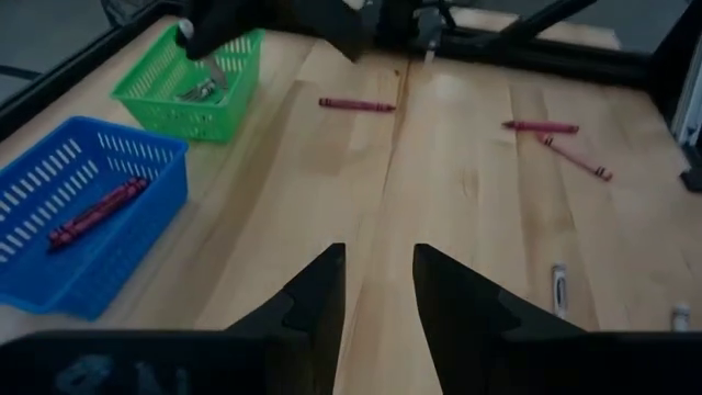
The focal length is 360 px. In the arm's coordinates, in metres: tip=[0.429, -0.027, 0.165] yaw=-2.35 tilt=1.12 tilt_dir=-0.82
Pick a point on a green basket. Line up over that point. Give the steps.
Green basket: pixel (165, 75)
Where the gripper would land: below the picture
Gap right in the picture ≈ -0.217 m
Gap up in the picture ≈ 0.319 m
Picture right, in the arm's axes = (cos(yaw), sin(yaw)) = (cos(-2.35), sin(-2.35)) = (-0.703, -0.711)
Picture up, in the arm's axes = (-sin(yaw), cos(yaw)) = (0.711, -0.703)
Move = gap right × picture right + gap up × picture up = -0.217 × (-0.703, -0.711) + 0.319 × (0.711, -0.703) = (0.379, -0.070) m
Goal = tip + move = (0.429, -0.027) + (0.379, -0.070) = (0.808, -0.097) m
Distance to move = √(0.379² + (-0.070)²) = 0.385 m
Lined up to begin with (within 0.02 m)? 0.385 ≥ 0.02, so no
